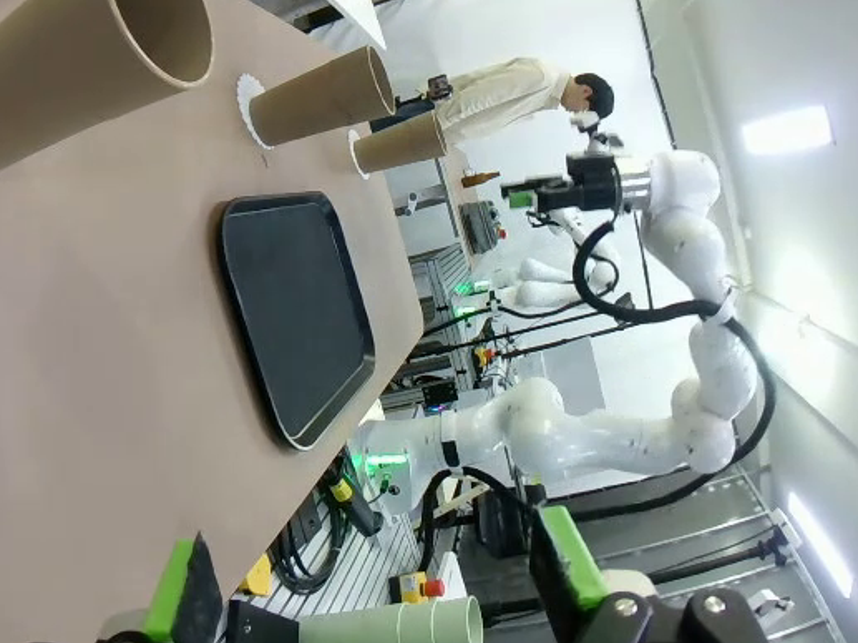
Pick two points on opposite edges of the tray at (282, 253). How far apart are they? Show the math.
Actual span ≈ 27.7 cm
Edge pixels: (266, 197), (332, 418)
Span in the image = sqrt((332 - 266)^2 + (418 - 197)^2) = 231 px
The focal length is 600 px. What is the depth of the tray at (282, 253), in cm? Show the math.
Distance from the camera = focal length * actual span / span in the image = 600 * 27.7 / 231 = 71.9 cm
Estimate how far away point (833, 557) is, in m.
2.660
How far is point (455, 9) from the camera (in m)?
3.170
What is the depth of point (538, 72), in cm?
253.6
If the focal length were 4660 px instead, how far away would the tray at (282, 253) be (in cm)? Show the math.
Distance from the camera = focal length * actual span / span in the image = 4660 * 27.7 / 231 = 558.8 cm
